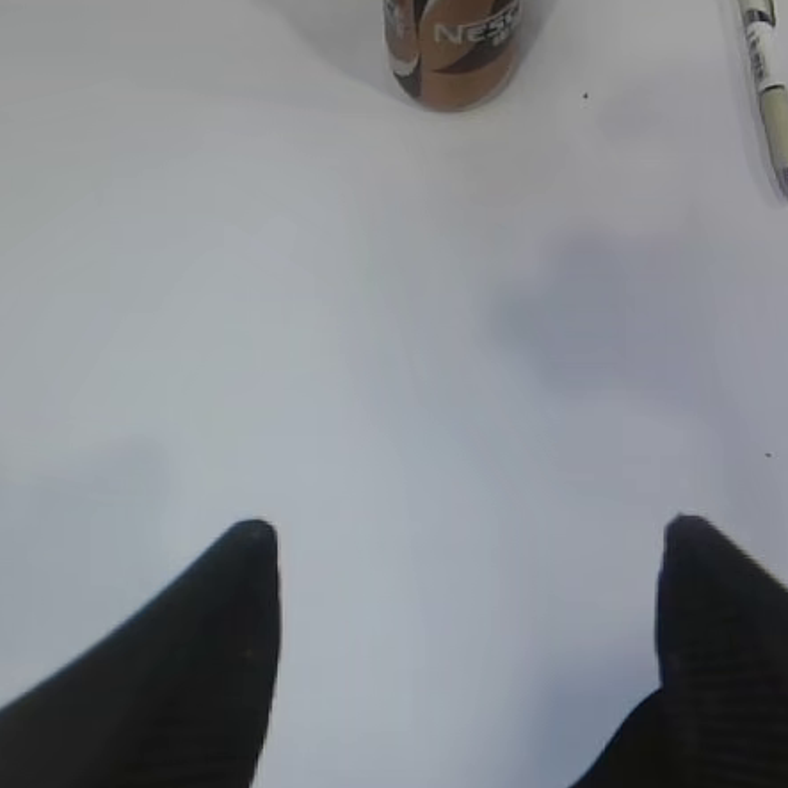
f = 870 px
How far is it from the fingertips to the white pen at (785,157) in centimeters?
32.8

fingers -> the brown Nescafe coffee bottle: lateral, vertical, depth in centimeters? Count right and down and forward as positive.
(-0.3, -7.5, +23.7)

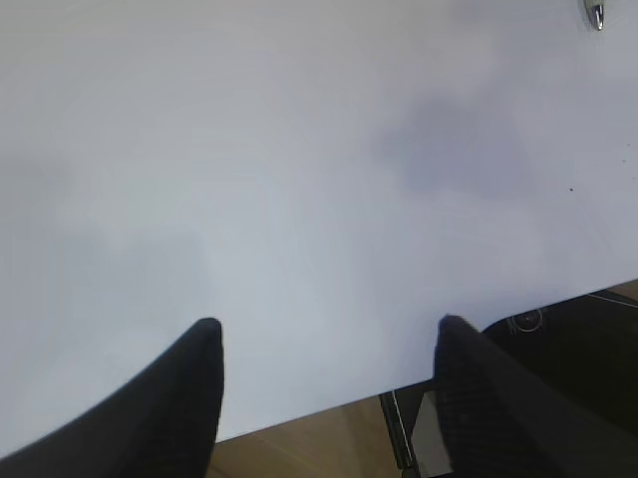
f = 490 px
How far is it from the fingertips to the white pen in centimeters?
34.0

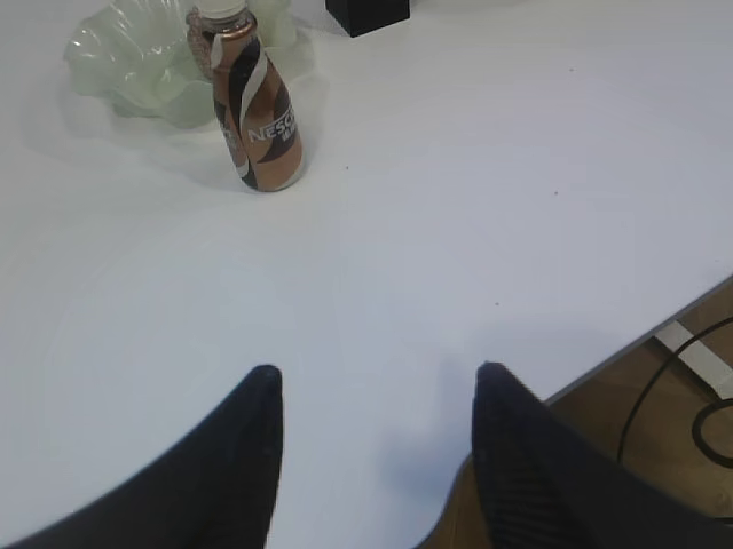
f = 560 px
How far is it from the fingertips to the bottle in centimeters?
33.0

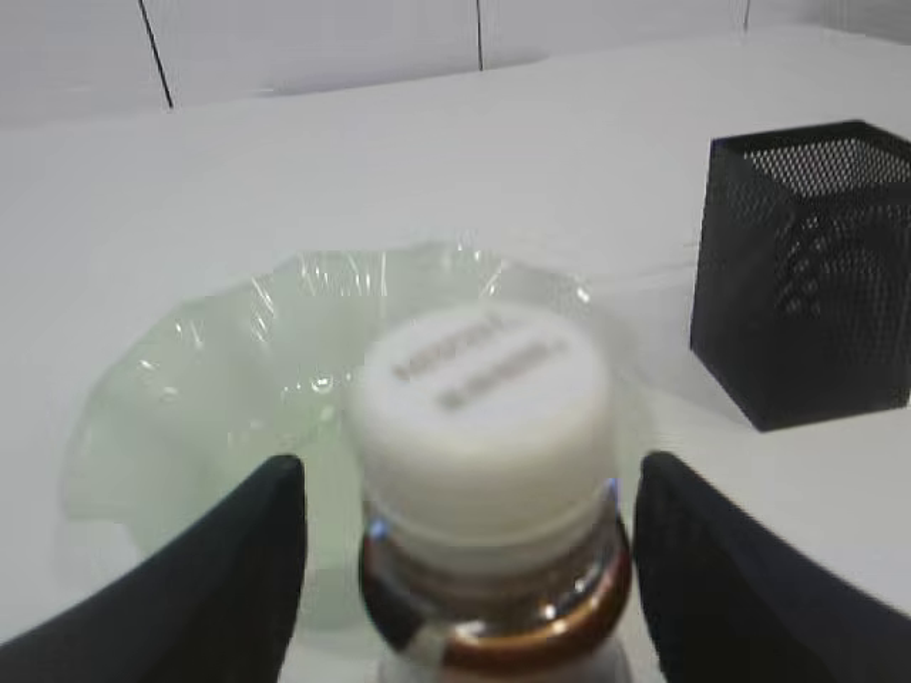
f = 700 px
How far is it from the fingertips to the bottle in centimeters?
4.6

